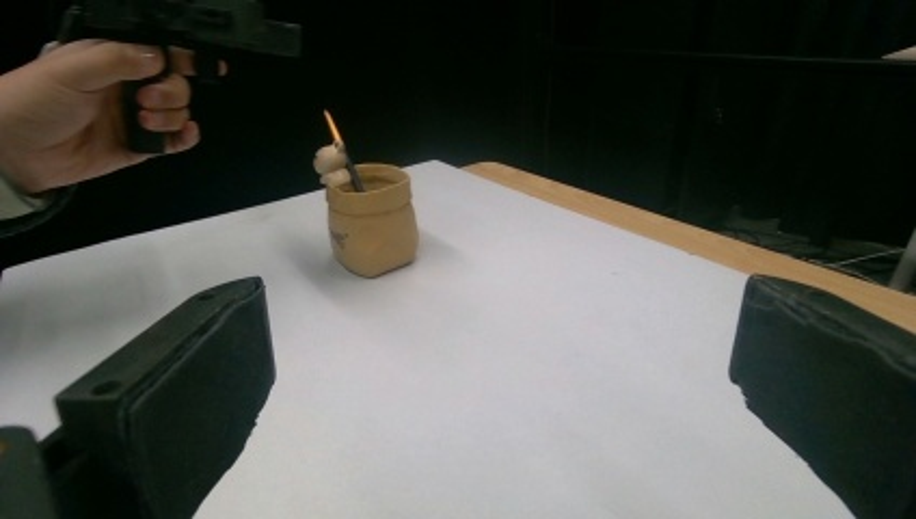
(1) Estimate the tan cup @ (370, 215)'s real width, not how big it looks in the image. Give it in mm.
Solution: ~72 mm.
